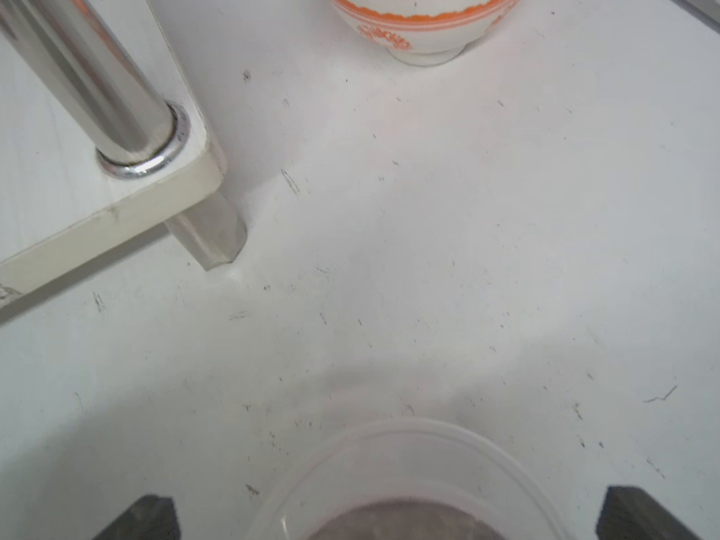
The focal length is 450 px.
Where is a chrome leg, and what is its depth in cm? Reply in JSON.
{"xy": [207, 225], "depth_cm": 17.9}
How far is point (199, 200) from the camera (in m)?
0.167
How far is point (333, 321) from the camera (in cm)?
18.3
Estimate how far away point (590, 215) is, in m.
0.194
